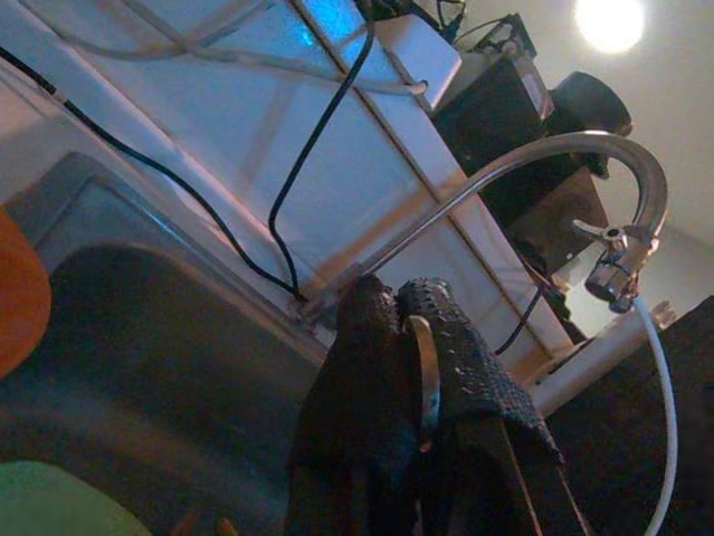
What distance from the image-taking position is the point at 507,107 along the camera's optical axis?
1.877 ft

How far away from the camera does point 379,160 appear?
0.458 meters

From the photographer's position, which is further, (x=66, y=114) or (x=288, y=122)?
(x=288, y=122)

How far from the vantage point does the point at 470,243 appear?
539 mm

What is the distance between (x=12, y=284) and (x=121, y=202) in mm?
155

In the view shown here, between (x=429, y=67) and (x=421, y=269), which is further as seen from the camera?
(x=421, y=269)

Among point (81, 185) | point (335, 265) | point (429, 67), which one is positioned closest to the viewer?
point (81, 185)

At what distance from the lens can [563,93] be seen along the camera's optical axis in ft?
2.159

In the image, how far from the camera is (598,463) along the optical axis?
19.81 inches

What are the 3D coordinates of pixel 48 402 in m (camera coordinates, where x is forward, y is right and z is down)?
(0.345, -0.235, 0.103)

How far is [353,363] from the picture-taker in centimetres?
6.6

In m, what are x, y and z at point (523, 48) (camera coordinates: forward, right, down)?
(0.585, 0.218, -0.287)

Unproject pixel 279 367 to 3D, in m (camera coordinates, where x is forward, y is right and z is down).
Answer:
(0.448, -0.075, 0.099)

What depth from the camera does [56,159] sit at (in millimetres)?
300

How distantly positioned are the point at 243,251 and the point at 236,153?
96 millimetres

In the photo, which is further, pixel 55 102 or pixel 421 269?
pixel 421 269

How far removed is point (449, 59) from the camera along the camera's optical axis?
15.70 inches

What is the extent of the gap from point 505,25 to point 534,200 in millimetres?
246

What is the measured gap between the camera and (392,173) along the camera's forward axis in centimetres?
47.1

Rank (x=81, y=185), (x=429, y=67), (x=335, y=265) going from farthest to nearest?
(x=335, y=265) → (x=429, y=67) → (x=81, y=185)

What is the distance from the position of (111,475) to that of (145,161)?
267 millimetres

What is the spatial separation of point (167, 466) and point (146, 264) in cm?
20.6

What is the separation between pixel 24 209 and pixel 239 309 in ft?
0.626
